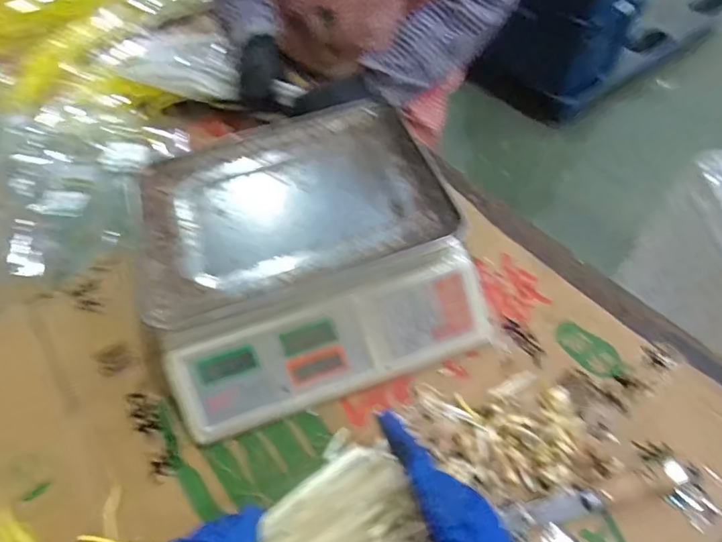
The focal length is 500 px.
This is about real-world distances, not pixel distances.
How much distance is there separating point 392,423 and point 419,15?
0.559 m

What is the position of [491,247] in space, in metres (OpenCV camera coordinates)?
(0.168, -0.031, 0.640)

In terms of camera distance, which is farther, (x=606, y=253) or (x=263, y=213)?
(x=606, y=253)

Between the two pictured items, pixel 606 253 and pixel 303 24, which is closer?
pixel 303 24

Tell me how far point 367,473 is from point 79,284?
45.3 centimetres

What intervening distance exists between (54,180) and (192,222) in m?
0.363

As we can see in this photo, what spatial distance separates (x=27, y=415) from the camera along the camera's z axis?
0.540 meters

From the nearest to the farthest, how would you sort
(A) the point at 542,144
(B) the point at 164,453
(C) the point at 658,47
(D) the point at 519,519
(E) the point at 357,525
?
(E) the point at 357,525 < (D) the point at 519,519 < (B) the point at 164,453 < (A) the point at 542,144 < (C) the point at 658,47

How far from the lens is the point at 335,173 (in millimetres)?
580

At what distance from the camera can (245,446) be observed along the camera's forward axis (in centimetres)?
51.0

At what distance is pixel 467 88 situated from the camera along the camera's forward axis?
2.002 m

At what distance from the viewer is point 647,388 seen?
20.33 inches

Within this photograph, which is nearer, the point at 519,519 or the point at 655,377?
the point at 519,519

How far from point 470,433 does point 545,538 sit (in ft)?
0.356

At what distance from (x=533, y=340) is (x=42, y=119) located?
858mm

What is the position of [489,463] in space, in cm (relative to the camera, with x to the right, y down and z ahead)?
(12.2, 18.3, 47.2)

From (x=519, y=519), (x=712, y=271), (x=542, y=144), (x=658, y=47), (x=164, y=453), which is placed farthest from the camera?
(x=658, y=47)

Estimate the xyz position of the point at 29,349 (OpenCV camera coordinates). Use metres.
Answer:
(-0.396, 0.093, 0.594)

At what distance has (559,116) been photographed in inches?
83.66

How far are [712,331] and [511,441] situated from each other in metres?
1.065

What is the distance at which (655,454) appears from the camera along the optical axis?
0.479 meters

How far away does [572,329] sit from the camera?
56.8 cm

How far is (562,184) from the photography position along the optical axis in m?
1.884
